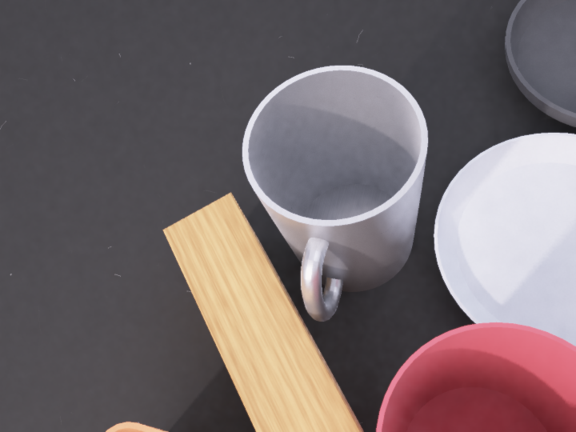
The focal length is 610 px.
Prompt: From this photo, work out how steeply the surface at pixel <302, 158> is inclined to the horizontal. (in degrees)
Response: Approximately 87°

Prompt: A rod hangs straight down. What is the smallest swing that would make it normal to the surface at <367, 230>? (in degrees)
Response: Approximately 87°

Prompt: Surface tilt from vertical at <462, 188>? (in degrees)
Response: Approximately 45°

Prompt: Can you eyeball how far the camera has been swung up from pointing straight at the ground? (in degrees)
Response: Approximately 27°

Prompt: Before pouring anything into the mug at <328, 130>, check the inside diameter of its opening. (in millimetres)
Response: Approximately 83 mm

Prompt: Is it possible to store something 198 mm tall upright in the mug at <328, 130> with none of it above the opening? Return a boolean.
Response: False

